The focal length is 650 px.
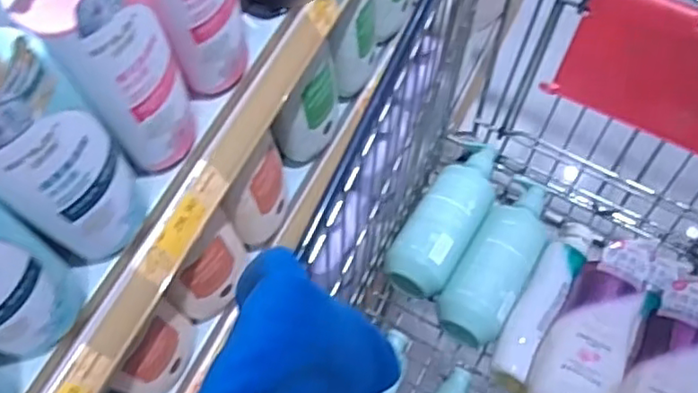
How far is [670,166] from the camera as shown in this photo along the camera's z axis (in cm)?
78.2

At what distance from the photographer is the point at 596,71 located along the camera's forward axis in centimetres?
74.3

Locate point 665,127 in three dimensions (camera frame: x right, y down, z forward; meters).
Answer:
(0.369, -0.080, 0.752)

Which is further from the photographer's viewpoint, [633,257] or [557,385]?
[633,257]

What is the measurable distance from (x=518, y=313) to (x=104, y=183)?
0.494 metres

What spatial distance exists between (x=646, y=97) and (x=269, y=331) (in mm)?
541

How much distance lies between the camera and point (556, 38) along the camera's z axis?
75.3 cm

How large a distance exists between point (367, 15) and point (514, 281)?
37.0 centimetres

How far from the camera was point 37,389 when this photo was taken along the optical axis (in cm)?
47.2

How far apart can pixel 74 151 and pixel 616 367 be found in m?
0.567

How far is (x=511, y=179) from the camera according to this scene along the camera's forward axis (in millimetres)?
895

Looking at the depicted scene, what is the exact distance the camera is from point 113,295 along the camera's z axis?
20.09 inches

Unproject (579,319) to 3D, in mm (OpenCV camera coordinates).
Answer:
(249, 133, 697)

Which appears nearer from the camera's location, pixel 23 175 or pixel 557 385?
pixel 23 175

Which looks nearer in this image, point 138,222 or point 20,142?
point 20,142

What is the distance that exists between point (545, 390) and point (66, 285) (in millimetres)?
475

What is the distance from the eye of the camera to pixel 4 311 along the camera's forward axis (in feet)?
1.333

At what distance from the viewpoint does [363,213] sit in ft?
3.203

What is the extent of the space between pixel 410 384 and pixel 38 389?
43.2 centimetres

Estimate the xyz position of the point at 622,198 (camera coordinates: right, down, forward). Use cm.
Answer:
(35.6, 0.3, 84.1)

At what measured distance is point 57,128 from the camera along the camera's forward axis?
1.243ft

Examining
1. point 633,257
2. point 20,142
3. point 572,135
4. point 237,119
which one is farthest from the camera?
point 572,135

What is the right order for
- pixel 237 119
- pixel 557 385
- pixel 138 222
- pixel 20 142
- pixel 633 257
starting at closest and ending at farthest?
pixel 20 142 < pixel 138 222 < pixel 237 119 < pixel 557 385 < pixel 633 257
